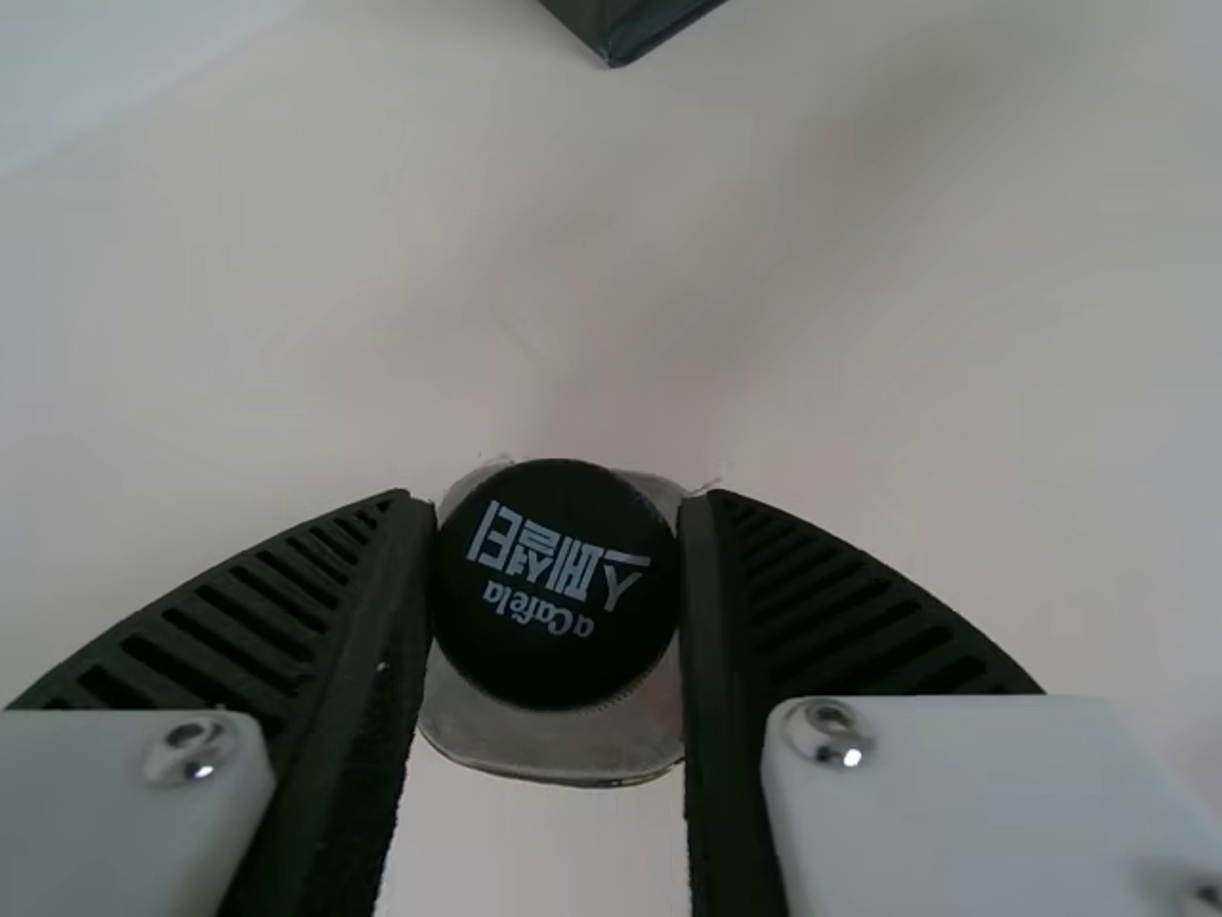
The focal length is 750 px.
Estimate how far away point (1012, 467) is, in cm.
29.6
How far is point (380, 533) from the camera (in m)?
0.11
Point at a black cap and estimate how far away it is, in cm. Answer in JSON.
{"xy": [558, 562], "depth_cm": 11.3}
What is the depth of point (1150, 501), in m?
0.29
